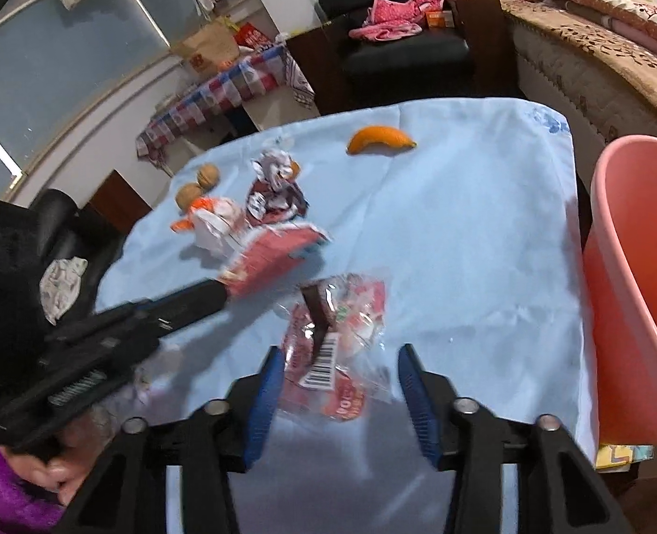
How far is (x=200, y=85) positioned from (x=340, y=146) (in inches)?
64.65

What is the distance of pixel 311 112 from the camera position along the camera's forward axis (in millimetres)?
1323

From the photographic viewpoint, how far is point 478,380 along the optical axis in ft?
0.375

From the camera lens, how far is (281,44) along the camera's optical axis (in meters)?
1.022

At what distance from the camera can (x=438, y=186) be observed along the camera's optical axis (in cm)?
19.7

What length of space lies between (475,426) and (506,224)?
0.137 meters

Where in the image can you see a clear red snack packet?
[340,332]

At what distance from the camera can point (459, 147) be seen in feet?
0.691

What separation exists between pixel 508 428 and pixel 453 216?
0.143 meters

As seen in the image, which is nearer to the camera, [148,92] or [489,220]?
[489,220]

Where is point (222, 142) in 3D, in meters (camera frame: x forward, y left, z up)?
(1.877, 0.777, 0.915)

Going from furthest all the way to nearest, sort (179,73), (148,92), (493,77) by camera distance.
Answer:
(179,73) → (148,92) → (493,77)

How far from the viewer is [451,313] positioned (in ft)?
0.464

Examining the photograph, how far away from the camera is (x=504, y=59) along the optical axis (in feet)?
2.519

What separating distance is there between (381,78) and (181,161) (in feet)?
4.773

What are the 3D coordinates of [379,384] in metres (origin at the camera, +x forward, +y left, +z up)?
(0.136, -0.025, -0.060)

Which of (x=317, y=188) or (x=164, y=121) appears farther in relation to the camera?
(x=164, y=121)

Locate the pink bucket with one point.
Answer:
(650, 290)

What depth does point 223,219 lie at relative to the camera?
0.234 metres
